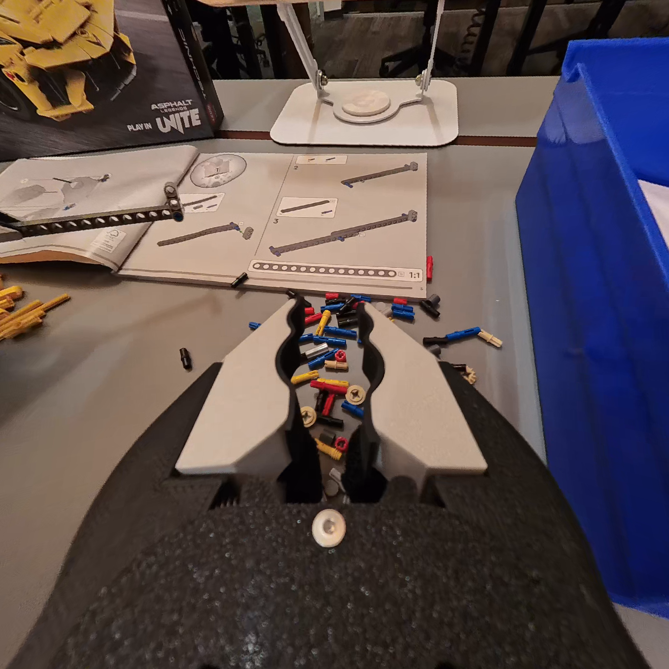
In the depth comparison of the blue bin seen at (597, 289) and the connector seen at (172, 197), the closer one is the blue bin.
In the depth comparison of point (56, 576) and the grey table seen at (108, 398), the closer one is point (56, 576).
In the depth comparison of the loose black pin seen at (185, 358) and point (226, 234), the closer one is the loose black pin seen at (185, 358).
